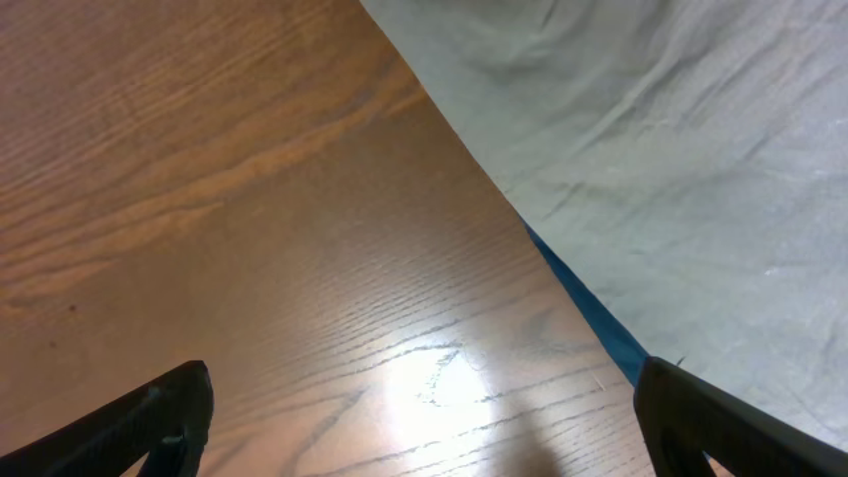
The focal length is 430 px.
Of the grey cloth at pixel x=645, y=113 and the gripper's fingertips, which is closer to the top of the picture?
The grey cloth at pixel x=645, y=113
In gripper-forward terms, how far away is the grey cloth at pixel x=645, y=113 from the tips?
Around 0.229m
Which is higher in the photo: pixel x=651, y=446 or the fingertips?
The fingertips
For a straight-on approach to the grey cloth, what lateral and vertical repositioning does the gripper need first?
0.152m to the right and 0.027m up
